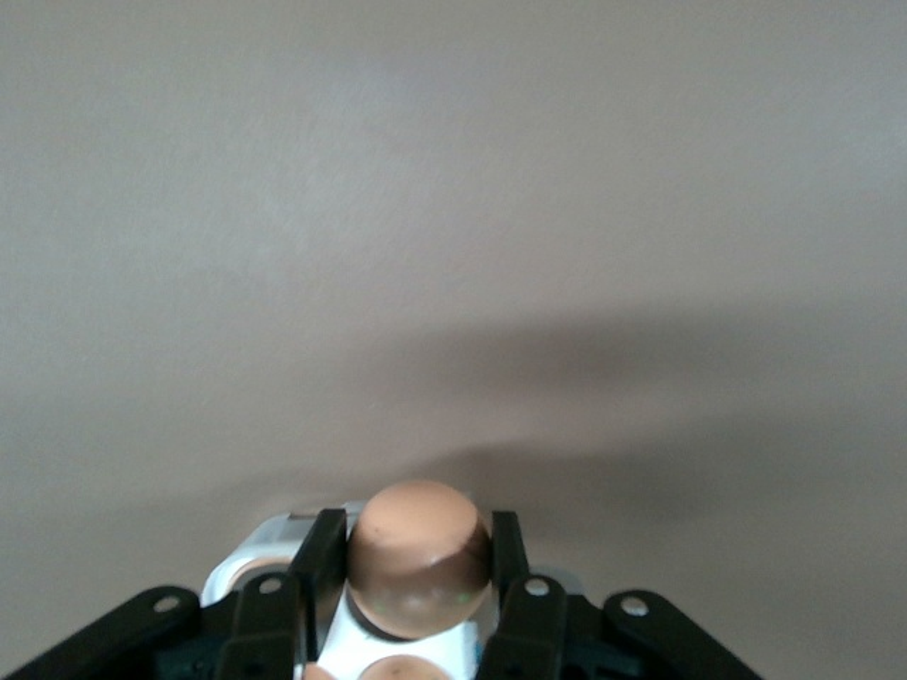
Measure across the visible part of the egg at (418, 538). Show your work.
Real span ≈ 4.0 cm
Edge pixels: (418, 482), (418, 638)
Span in the image = 638 − 482 = 156 px
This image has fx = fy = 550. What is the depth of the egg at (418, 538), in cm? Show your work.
Distance from the camera = focal length × real span / span in the image = 550 × 4.0 / 156 = 14.1 cm
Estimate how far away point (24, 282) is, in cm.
23.3
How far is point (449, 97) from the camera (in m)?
0.22
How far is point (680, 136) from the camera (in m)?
0.22
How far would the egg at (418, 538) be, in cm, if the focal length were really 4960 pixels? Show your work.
Distance from the camera = focal length × real span / span in the image = 4960 × 4.0 / 156 = 127.2 cm
